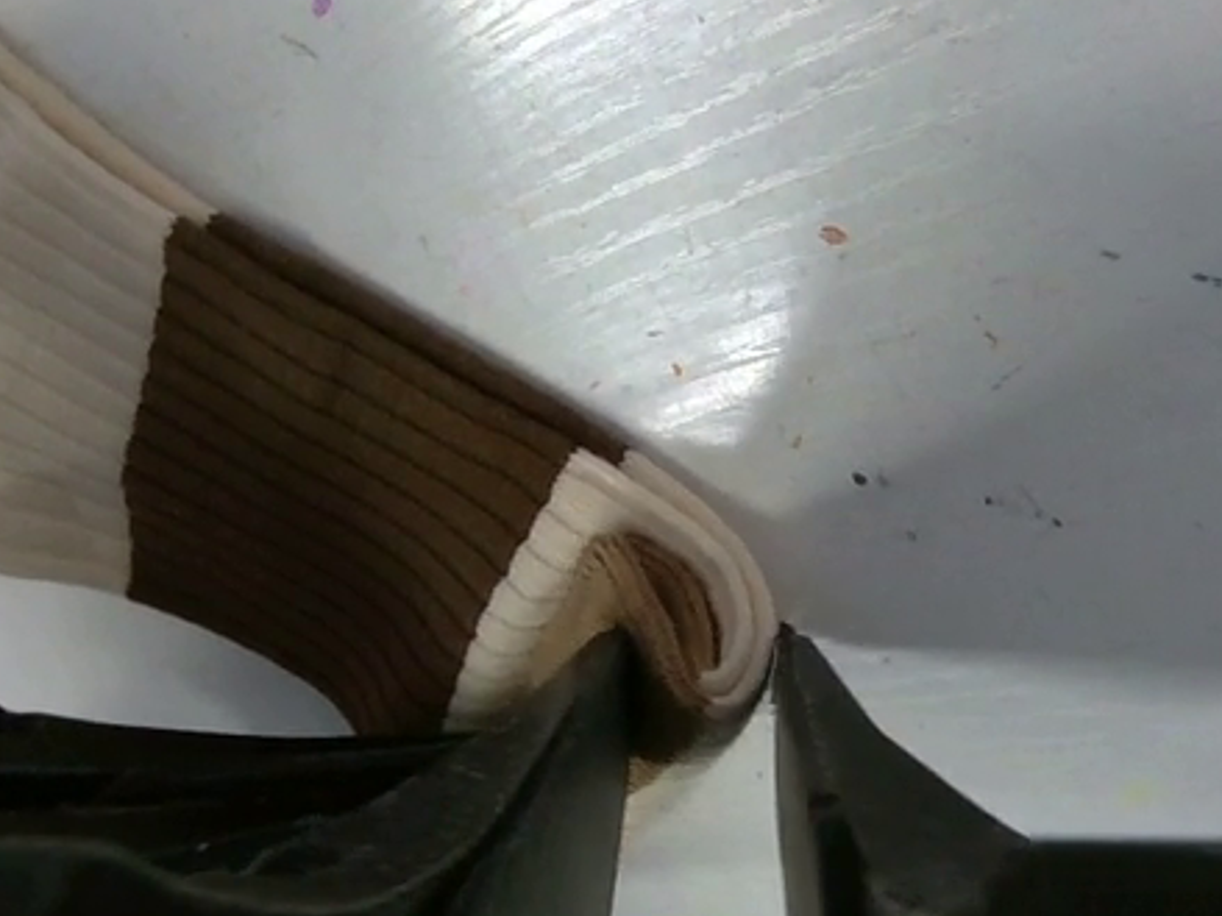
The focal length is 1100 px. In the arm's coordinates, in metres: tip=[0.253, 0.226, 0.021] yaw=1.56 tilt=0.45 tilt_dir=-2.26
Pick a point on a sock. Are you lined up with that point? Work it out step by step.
Sock: pixel (135, 396)
Where the gripper would land: (722, 631)
Gap right in the picture ≈ -0.099 m
Gap up in the picture ≈ 0.021 m
Picture right, in the arm's axes = (cos(yaw), sin(yaw)) = (cos(1.56), sin(1.56)) = (0.011, 1.000)
Picture up, in the arm's axes = (-sin(yaw), cos(yaw)) = (-1.000, 0.011)
Move = gap right × picture right + gap up × picture up = -0.099 × (0.011, 1.000) + 0.021 × (-1.000, 0.011) = (-0.022, -0.099) m
New position = tip + move = (0.253, 0.226) + (-0.022, -0.099) = (0.231, 0.127) m
Length of the move = √((-0.022)² + (-0.099)²) = 0.101 m
Lined up (within 0.02 m)? 0.101 ≥ 0.02, so no
